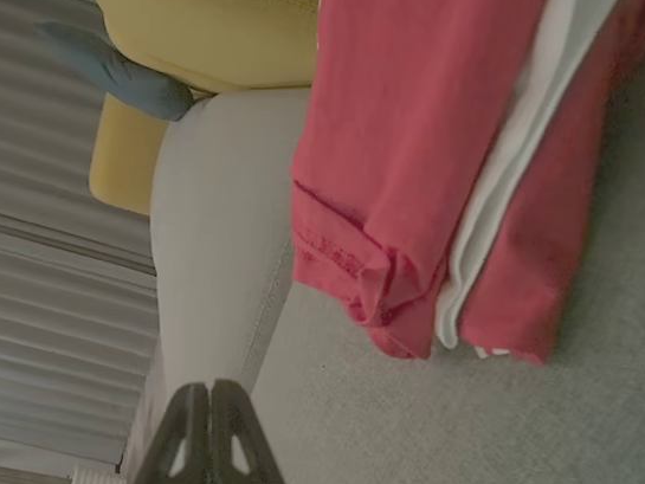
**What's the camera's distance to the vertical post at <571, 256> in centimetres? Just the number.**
Can't see any vertical post

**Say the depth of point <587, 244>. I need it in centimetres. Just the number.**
19.0

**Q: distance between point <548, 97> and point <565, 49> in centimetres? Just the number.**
1.2

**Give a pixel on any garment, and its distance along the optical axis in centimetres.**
<429, 95>, 19.7cm

